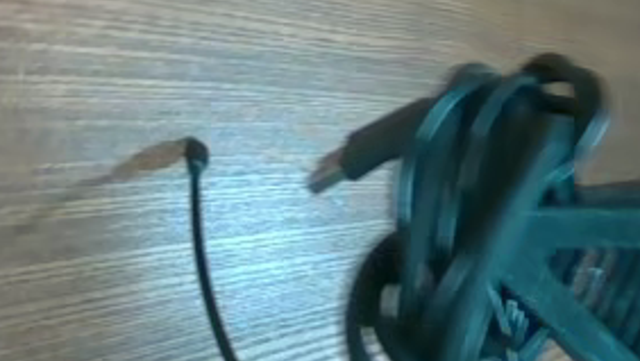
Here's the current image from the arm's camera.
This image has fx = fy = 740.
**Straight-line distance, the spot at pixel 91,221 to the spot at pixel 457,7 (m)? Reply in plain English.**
Around 0.257 m.

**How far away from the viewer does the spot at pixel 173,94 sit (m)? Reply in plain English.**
That's 0.293 m.

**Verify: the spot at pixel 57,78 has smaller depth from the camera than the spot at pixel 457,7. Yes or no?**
yes

